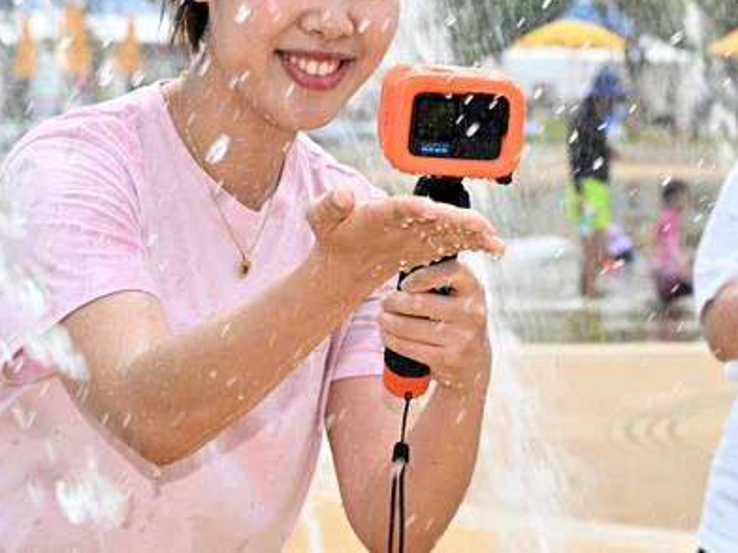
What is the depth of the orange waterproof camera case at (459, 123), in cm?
147.1
